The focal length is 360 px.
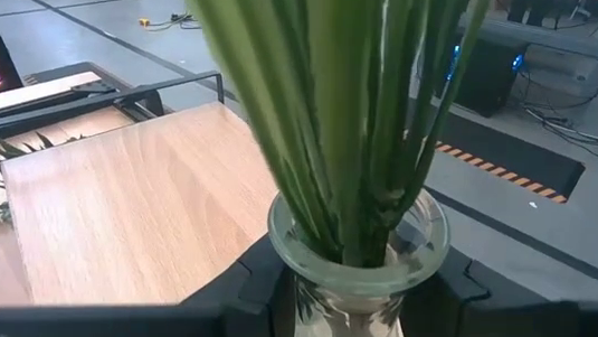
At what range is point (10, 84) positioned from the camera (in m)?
2.240

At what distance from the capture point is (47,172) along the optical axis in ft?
0.940

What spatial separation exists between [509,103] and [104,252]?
3194mm

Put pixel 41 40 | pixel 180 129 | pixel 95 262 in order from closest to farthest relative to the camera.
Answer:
1. pixel 95 262
2. pixel 180 129
3. pixel 41 40

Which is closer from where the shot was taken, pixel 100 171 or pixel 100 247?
pixel 100 247

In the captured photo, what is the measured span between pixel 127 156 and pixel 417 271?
11.56 inches

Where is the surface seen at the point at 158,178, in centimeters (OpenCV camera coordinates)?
(-11.0, 0.8, 28.6)

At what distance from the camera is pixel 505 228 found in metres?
1.746

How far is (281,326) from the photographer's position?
0.071m

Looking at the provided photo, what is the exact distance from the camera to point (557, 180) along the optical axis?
6.815ft

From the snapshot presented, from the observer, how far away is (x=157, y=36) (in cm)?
351.1

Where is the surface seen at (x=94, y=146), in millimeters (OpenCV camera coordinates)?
(-177, -19, 319)

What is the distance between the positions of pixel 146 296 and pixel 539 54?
340.1 cm

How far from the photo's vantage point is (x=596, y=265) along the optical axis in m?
1.571

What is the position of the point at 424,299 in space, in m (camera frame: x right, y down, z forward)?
(0.026, 0.027, 0.074)

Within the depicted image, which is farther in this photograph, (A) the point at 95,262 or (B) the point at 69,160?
(B) the point at 69,160

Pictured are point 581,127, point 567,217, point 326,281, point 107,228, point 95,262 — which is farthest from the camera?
point 581,127

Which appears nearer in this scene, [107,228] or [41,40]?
[107,228]

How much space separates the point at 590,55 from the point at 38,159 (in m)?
3.155

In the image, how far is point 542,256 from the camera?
1619mm

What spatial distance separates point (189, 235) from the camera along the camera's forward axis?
23.7cm

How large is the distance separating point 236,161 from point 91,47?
357.2 cm

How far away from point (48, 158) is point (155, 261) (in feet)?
0.525
